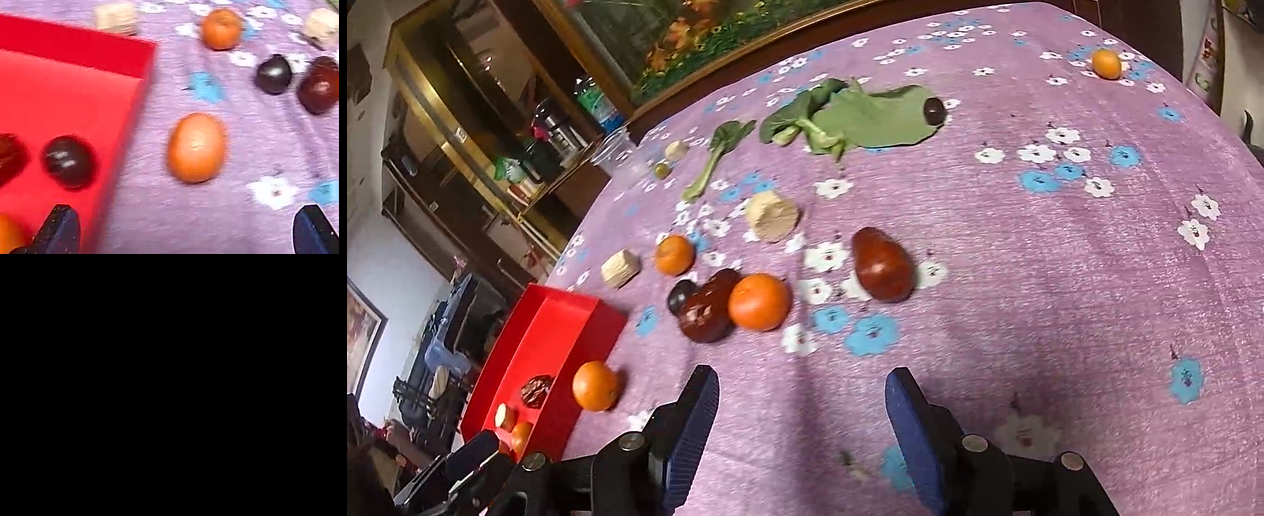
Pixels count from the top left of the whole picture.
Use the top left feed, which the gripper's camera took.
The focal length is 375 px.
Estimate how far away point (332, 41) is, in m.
0.30
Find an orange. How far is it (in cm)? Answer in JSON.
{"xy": [196, 147], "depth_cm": 18.7}
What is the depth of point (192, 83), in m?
0.26
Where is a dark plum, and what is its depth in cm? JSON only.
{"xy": [68, 160], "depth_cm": 18.2}
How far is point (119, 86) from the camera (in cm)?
25.0
